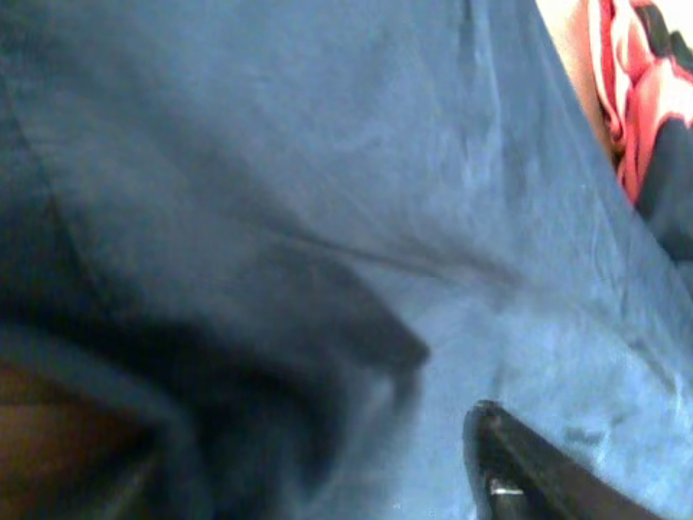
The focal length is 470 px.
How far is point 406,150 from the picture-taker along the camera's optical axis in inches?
7.09

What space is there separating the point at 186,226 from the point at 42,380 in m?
0.045

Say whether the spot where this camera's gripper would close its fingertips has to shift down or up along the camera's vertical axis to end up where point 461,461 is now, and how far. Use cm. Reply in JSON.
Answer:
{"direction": "down", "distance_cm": 3.6}

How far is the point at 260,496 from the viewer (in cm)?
11.0

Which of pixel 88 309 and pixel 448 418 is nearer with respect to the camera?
pixel 88 309

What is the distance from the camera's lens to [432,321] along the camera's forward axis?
0.550ft

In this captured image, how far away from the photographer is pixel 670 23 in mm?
623

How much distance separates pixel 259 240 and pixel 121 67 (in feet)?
0.171

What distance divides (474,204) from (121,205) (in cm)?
14.7

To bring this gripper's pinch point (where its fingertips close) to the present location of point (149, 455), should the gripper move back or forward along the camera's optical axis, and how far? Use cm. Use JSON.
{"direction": "back", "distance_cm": 2.6}

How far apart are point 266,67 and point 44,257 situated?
83 mm

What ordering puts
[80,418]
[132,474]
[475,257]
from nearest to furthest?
[132,474] → [80,418] → [475,257]

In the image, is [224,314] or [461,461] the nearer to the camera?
[224,314]

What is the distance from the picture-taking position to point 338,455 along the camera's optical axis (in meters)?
0.128

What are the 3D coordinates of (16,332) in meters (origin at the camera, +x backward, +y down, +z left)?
(-0.083, 0.013, 0.060)

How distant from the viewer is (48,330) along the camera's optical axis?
3.43 inches

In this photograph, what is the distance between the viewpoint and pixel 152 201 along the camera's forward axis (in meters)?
0.107

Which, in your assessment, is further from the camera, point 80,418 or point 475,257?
point 475,257

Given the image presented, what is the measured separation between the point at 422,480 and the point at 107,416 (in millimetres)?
101

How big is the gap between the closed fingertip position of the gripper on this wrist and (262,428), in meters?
0.026

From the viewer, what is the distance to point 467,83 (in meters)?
0.220

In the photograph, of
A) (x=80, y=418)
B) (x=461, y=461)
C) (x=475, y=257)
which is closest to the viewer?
(x=80, y=418)

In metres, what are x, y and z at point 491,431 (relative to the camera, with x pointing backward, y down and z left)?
(-0.083, 0.030, -0.026)

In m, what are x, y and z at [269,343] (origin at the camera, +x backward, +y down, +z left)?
(-0.119, 0.021, 0.020)

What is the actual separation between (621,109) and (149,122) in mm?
413

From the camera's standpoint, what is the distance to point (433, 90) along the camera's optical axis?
200 millimetres

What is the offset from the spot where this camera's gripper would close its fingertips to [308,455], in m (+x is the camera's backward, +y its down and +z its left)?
(-0.026, 0.017, 0.007)
